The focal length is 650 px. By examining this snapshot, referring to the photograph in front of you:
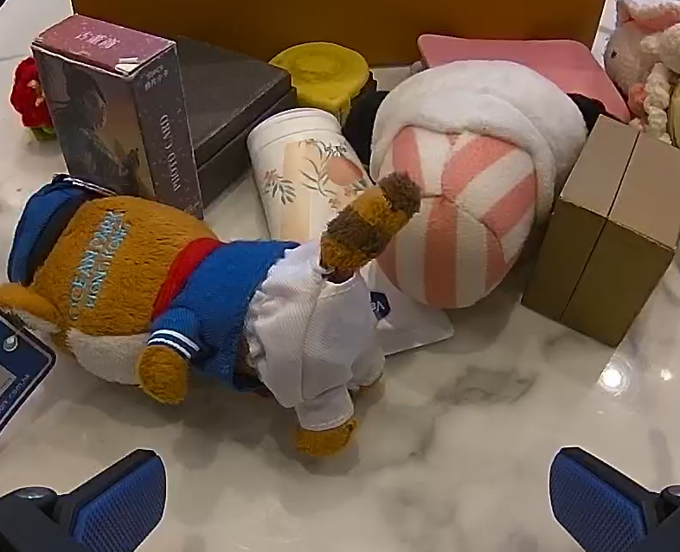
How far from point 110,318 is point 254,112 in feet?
0.405

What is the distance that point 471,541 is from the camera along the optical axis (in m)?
0.178

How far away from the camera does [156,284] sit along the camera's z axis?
0.176 metres

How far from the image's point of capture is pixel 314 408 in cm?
17.7

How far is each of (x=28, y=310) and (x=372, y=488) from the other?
0.117 m

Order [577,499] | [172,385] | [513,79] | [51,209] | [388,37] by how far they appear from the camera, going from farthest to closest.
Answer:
1. [388,37]
2. [513,79]
3. [51,209]
4. [172,385]
5. [577,499]

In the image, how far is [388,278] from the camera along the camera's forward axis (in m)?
0.210

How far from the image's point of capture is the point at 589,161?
204 millimetres

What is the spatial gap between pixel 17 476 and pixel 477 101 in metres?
0.195

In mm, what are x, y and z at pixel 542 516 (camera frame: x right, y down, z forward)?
(62, 74, 183)

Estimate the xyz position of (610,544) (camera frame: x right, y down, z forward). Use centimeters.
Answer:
(4.7, 4.6, 9.8)

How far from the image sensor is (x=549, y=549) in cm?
17.5

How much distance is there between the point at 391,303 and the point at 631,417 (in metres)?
0.094

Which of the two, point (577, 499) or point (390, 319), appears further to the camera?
point (390, 319)

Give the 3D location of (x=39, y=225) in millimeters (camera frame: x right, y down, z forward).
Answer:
(-94, -16, 186)

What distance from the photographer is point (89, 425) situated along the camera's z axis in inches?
7.86

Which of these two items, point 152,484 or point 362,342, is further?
point 362,342

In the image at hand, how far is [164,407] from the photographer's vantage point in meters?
0.205

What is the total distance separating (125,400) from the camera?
0.206 meters

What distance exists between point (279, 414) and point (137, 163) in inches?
3.88

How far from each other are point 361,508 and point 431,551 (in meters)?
0.025

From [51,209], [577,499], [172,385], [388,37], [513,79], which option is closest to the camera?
[577,499]

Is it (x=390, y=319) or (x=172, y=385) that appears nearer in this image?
(x=172, y=385)
